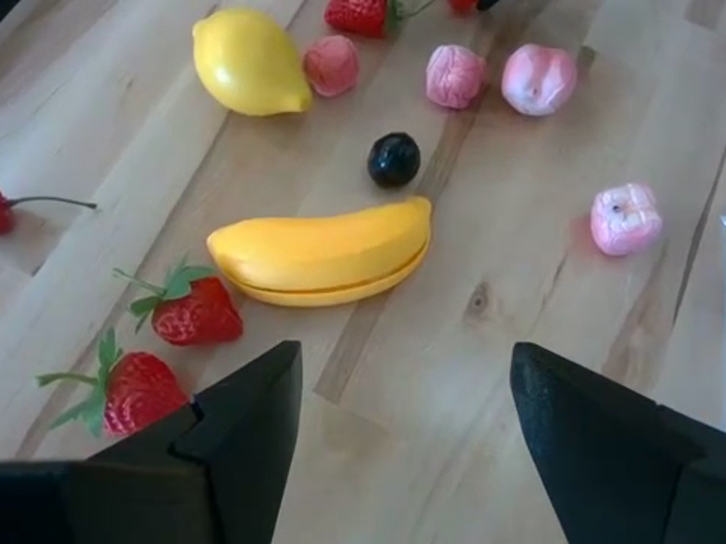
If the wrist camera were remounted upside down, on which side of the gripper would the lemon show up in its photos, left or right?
Right
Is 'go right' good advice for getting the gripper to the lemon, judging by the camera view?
No
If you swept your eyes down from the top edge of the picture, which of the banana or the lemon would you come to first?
The lemon
